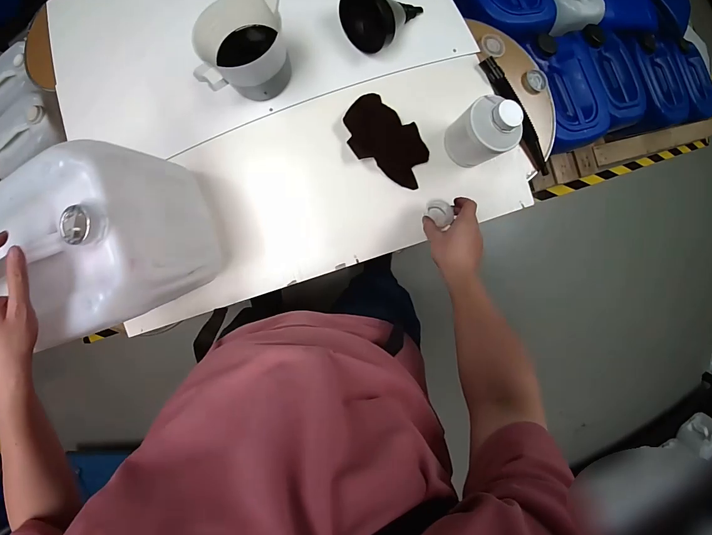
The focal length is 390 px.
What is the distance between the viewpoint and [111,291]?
0.33 m

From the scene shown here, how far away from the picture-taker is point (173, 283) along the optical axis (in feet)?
1.50

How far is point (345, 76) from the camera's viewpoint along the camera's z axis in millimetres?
677

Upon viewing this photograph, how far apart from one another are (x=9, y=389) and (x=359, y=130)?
2.158 feet

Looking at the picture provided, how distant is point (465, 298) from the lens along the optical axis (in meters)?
0.50

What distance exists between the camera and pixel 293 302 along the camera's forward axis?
4.497 feet

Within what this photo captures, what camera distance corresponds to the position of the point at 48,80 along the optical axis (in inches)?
25.47

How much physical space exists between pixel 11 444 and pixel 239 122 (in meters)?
0.65

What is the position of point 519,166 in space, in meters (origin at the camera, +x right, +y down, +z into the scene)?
(0.342, -0.202, 0.720)

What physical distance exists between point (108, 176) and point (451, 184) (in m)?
0.58

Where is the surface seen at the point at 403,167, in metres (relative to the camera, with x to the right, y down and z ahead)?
(0.093, -0.182, 0.694)

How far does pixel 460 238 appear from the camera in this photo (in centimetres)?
56.6

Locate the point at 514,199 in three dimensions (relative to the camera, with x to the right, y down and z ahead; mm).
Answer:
(320, -134, 717)

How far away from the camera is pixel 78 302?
0.31 m

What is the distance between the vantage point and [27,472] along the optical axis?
231 millimetres
